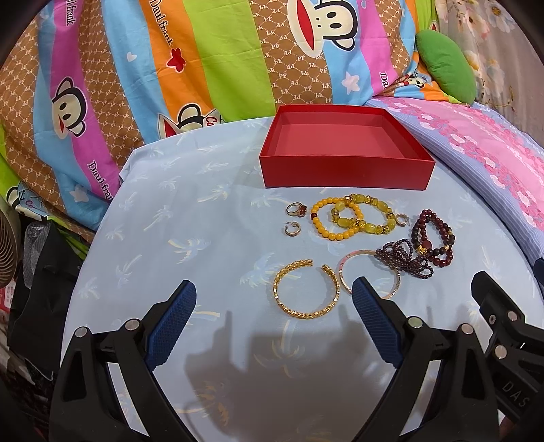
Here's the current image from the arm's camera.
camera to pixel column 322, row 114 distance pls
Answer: 0.42 meters
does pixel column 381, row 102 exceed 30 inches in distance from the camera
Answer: no
